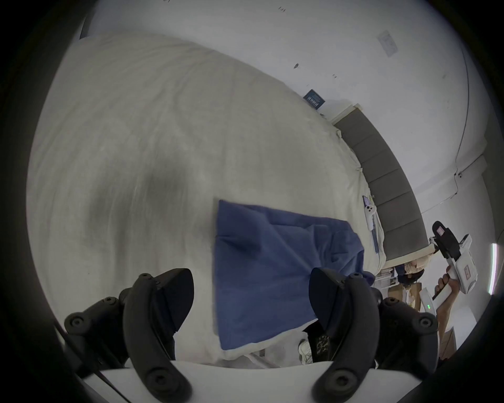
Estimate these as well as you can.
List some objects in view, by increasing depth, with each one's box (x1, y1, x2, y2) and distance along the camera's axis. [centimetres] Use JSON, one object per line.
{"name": "blue folded cloth", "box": [214, 200, 364, 350], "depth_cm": 19.3}
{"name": "dark blue box", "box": [303, 89, 325, 110], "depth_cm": 93.7}

